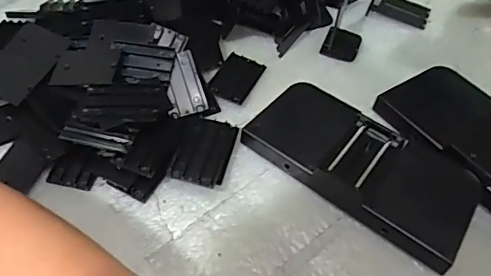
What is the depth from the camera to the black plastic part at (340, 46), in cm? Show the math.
Edge pixels: (325, 38), (358, 50)
Physical size across the line of sight ~ 3.3 cm
Size in the image = sqrt((358 - 325)**2 + (50 - 38)**2) = 35 px
Focal length ~ 480 px
Distance = focal length * physical size / size in the image = 480 * 3.3 / 35 = 45.3 cm
